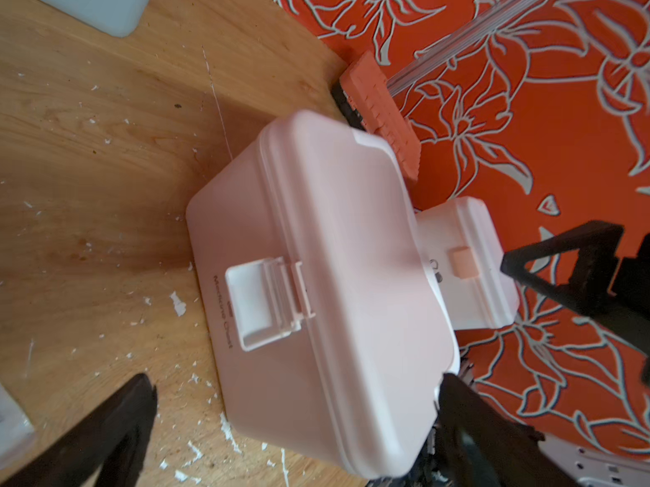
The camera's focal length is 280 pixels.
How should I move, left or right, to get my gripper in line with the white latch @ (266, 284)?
left

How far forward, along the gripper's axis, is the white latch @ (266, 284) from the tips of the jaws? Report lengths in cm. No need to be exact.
7

